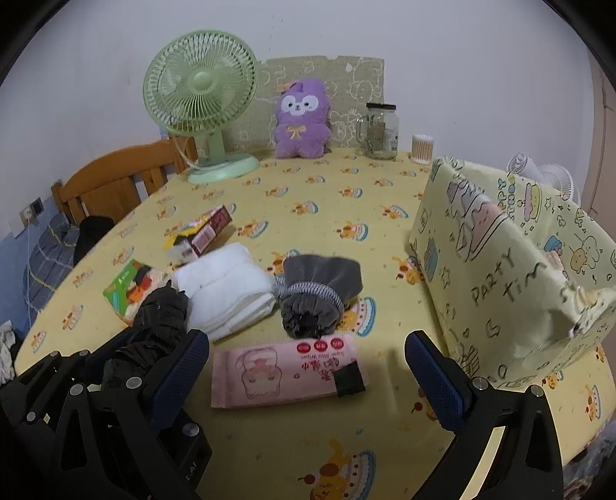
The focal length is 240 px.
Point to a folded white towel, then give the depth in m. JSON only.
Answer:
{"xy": [227, 289], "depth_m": 0.162}

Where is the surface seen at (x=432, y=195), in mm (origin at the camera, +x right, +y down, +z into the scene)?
(98, -54, 161)

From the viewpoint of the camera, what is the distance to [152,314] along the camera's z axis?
0.126 m

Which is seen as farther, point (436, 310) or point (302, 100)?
point (302, 100)

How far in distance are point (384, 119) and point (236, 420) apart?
0.583 meters

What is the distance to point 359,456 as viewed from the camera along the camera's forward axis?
0.093 meters

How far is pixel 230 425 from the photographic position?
10.9cm

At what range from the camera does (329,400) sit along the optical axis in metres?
0.121

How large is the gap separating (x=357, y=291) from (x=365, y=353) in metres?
0.042

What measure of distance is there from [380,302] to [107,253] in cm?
37.0

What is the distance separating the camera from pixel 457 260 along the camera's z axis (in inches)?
4.80

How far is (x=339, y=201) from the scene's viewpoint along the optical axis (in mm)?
325

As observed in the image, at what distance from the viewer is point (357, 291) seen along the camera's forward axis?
155mm

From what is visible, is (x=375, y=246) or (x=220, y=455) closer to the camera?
(x=220, y=455)

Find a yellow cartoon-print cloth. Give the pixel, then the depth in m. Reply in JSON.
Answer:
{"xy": [308, 200], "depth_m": 0.330}

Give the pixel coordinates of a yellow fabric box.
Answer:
(512, 269)

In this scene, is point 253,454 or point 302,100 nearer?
point 253,454

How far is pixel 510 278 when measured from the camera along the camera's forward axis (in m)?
0.071

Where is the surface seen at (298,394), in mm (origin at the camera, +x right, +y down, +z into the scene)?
(-4, 72, 118)

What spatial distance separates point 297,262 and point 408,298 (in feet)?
0.310
